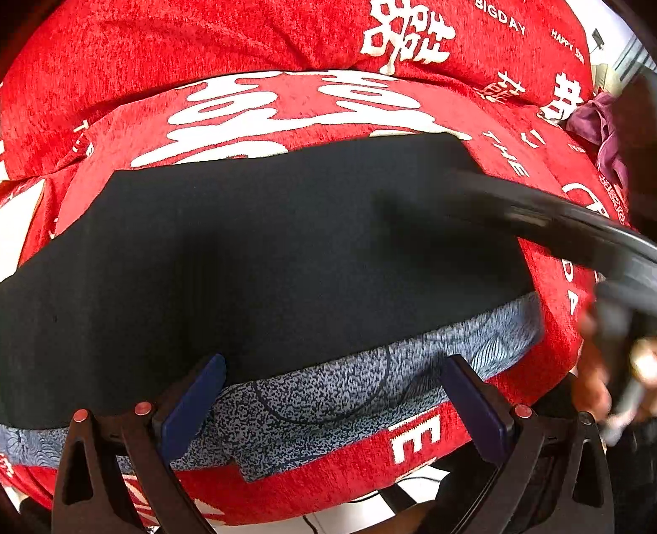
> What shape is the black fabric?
A long, wide strip
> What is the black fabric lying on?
It is lying on red fabric printed with white characters and lettering.
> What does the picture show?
Folded black and patterned grey-blue fabric lies on a red printed cushion-like surface, with dark gripper jaws at the bottom and a hand near another dark tool at the right.
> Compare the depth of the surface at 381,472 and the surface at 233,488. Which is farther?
Depth comparison of the surface at 381,472 and the surface at 233,488: the farther is the surface at 381,472.
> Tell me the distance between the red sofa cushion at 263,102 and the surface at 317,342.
Measured in 3D, the distance from the red sofa cushion at 263,102 to the surface at 317,342 is 28.5 cm.
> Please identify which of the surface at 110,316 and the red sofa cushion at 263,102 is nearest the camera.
Weighing the surface at 110,316 against the red sofa cushion at 263,102 for camera distance, the nearer is the surface at 110,316.
